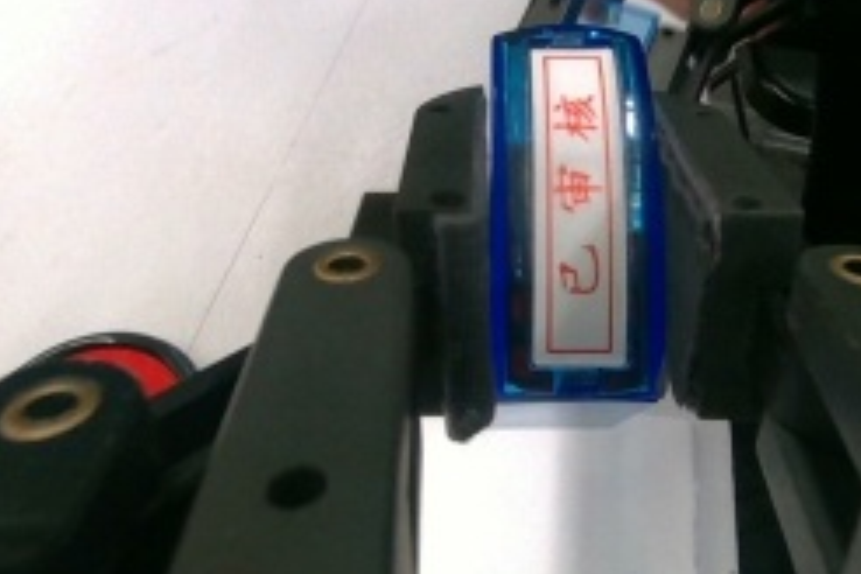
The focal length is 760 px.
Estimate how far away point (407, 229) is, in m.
0.086
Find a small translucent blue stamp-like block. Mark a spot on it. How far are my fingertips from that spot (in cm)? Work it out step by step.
Where the fingertips would meet: pixel (544, 194), depth ≈ 10.8 cm
Small translucent blue stamp-like block: pixel (575, 162), depth ≈ 10.2 cm
Ahead = object depth − fingertip depth = 10.2 − 10.8 = -0.6 cm
Right of the fingertips ≈ 0.4 cm
Down from the fingertips ≈ -0.4 cm
Straight-line distance = √(ahead² + right² + down²) = √((-0.6)² + 0.4² + (-0.4)²) = 0.8 cm
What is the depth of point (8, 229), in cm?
29.6
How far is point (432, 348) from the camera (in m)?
0.091
